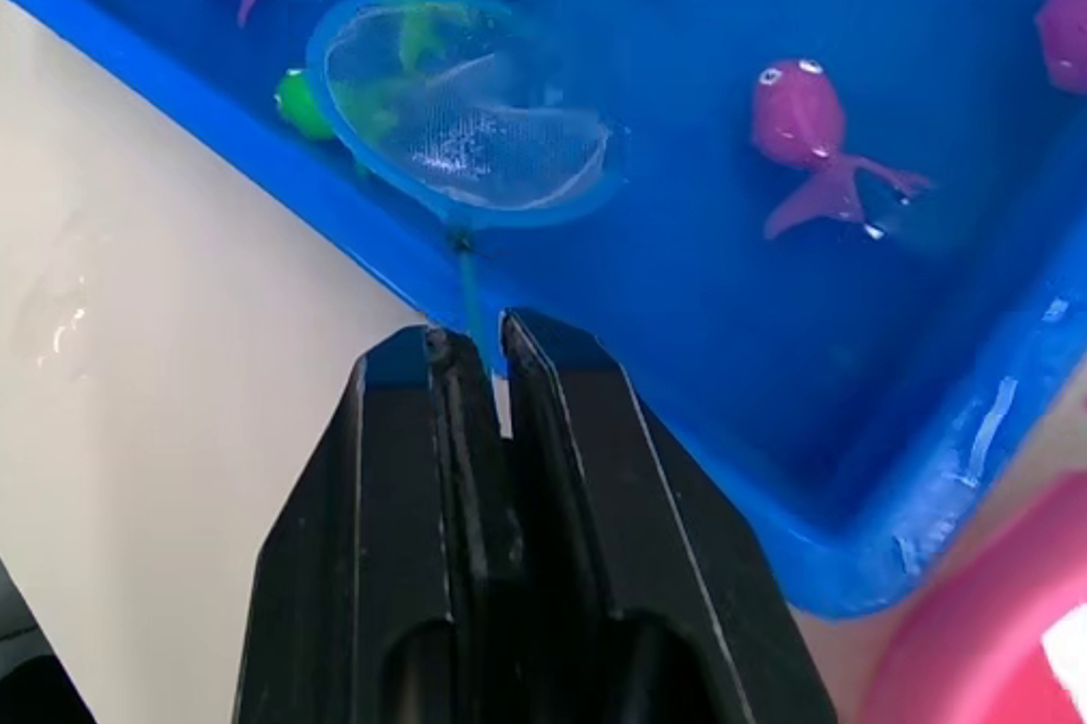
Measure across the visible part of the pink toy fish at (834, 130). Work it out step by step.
Physical size ≈ 3.3 cm
Endpoints: (824, 69), (850, 221)
Size in the image = √((850 − 824)² + (221 − 69)²) = 154 px
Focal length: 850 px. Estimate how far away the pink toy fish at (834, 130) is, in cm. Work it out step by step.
Distance from the camera = focal length × physical size ÷ size in the image = 850 × 3.3 ÷ 154 = 18.2 cm
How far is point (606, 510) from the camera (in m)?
0.062
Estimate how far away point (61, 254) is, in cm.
27.8
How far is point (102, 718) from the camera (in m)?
0.235
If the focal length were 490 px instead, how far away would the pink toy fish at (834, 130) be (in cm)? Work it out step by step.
Distance from the camera = focal length × physical size ÷ size in the image = 490 × 3.3 ÷ 154 = 10.5 cm
